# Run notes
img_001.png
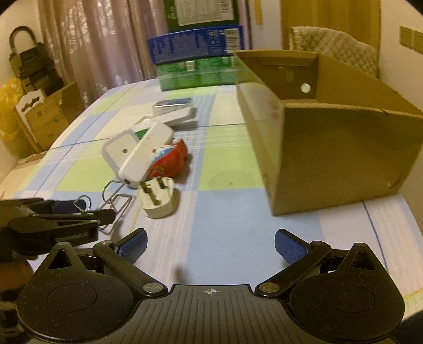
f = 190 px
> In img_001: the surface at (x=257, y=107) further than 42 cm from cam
no
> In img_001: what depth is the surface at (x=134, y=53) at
126.1 cm
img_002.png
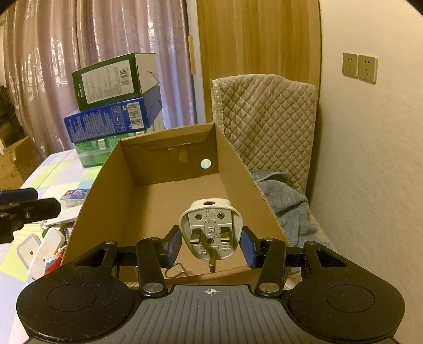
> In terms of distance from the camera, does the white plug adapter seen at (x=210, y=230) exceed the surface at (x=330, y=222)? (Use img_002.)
no
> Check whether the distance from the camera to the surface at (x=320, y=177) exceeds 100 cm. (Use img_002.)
no
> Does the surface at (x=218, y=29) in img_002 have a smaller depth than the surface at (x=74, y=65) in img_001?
yes
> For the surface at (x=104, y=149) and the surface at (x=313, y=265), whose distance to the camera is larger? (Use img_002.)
the surface at (x=104, y=149)
